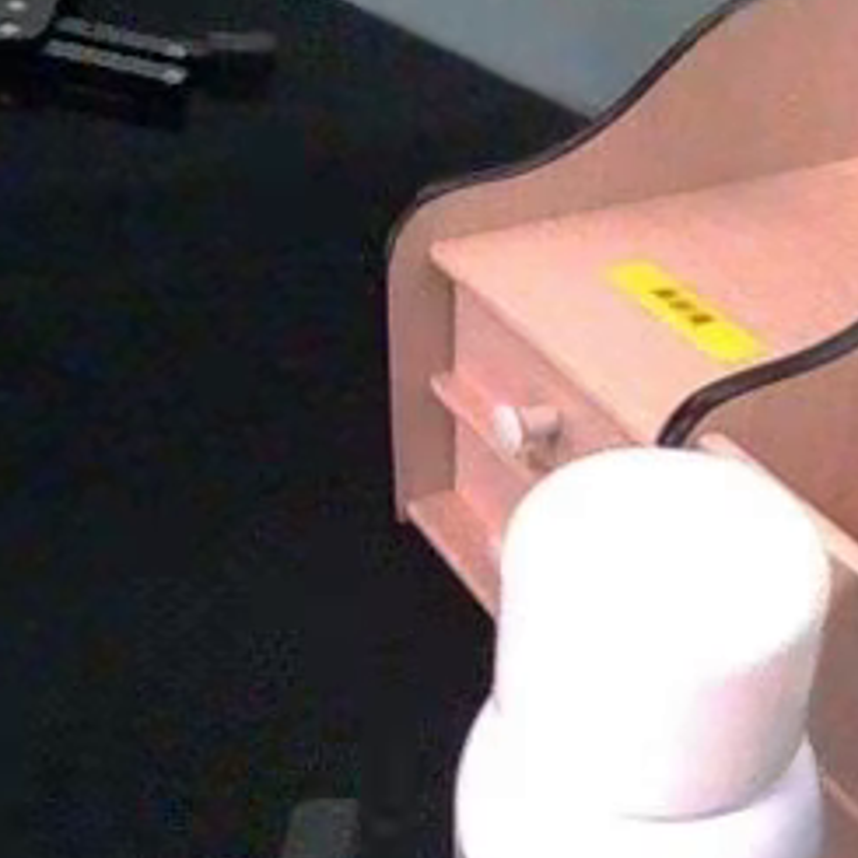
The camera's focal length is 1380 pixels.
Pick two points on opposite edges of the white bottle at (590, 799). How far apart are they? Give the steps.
Physical span ≈ 4.2 cm
Endpoints: (456, 795), (817, 806)
Span in the image = √((817 − 456)² + (806 − 795)²) = 361 px
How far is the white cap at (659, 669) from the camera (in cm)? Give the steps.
Physical span ≈ 4.1 cm
Endpoints: (651, 818), (672, 454)
Span in the image = √((672 − 651)² + (818 − 454)²) = 365 px
Distance from the camera = focal length × physical span / span in the image = 1380 × 4.1 / 365 = 15.5 cm
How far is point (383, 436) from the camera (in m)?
0.422
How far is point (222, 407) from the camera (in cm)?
43.0
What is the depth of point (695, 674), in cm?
13.6
